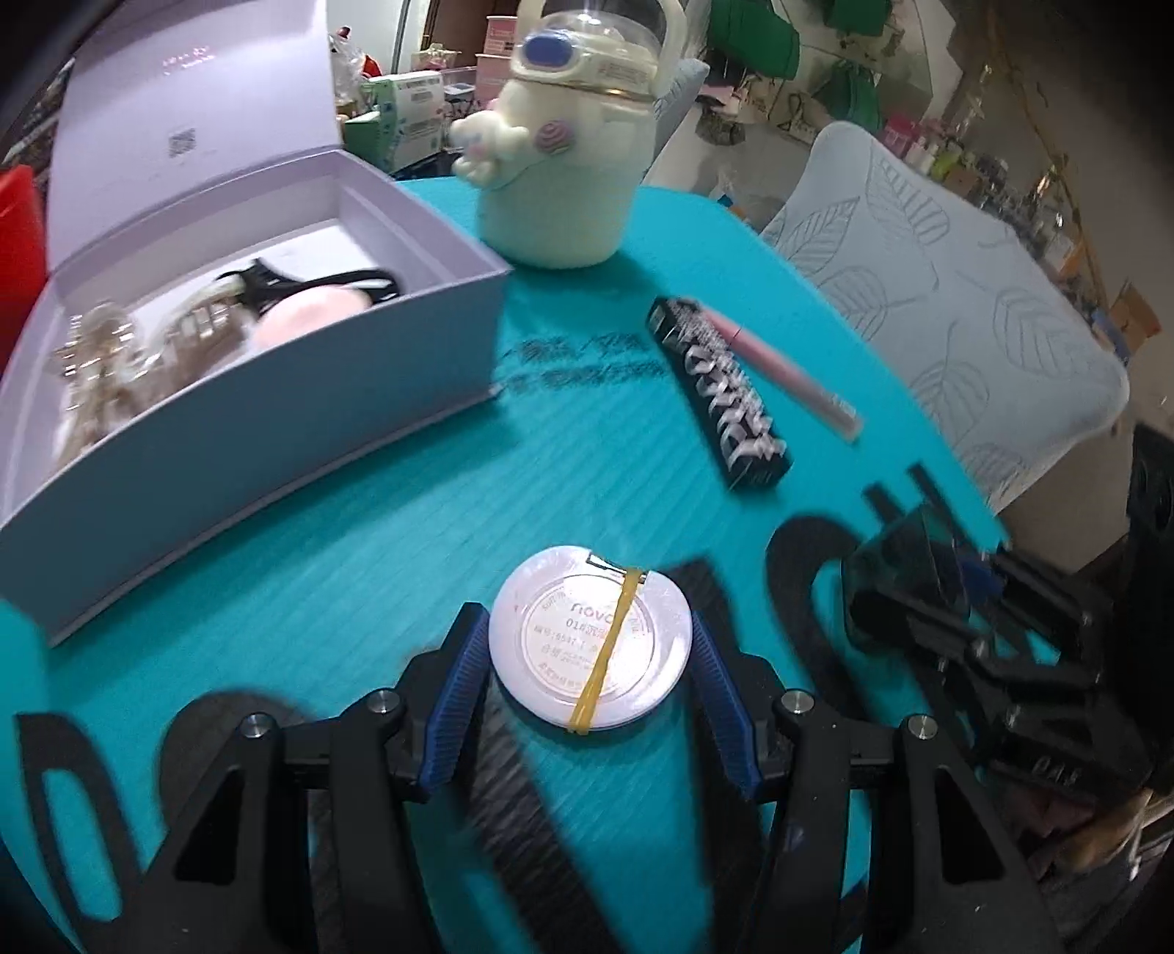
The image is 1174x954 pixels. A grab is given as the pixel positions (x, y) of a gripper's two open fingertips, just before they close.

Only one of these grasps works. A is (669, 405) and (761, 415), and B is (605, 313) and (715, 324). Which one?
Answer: A

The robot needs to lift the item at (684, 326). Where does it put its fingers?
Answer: [[643, 387], [760, 390]]

